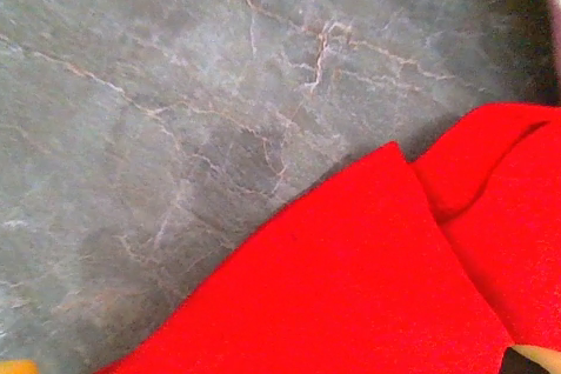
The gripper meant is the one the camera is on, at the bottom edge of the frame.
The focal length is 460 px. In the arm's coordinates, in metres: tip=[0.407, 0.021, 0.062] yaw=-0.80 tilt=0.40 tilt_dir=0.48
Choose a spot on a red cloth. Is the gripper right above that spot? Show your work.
Red cloth: pixel (335, 353)
Going straight down, the gripper lands at: (250, 307)
Offset right in the picture ≈ 0.026 m
Offset up in the picture ≈ -0.017 m
Picture right, in the arm's axes = (cos(yaw), sin(yaw)) = (cos(-0.80), sin(-0.80)) = (0.697, -0.717)
Picture up, in the arm's axes = (-sin(yaw), cos(yaw)) = (0.717, 0.697)
Move = offset right × picture right + offset up × picture up = 0.026 × (0.697, -0.717) + (-0.017) × (0.717, 0.697) = (0.006, -0.030) m
Goal = tip + move = (0.407, 0.021) + (0.006, -0.030) = (0.413, -0.009) m
Distance to move = √(0.006² + (-0.030)²) = 0.031 m
Lined up (within 0.02 m)? 0.031 ≥ 0.02, so no
